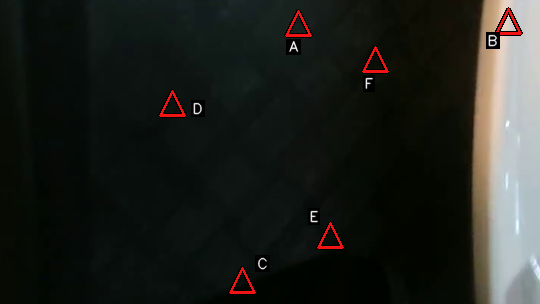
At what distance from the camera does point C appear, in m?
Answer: 0.106
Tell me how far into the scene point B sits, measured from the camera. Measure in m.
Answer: 0.112
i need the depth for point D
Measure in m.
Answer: 0.092
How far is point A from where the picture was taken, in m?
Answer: 0.096
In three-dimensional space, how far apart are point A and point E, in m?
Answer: 0.036
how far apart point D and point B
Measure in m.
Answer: 0.058
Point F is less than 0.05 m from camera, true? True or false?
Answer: False.
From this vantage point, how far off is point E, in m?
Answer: 0.111
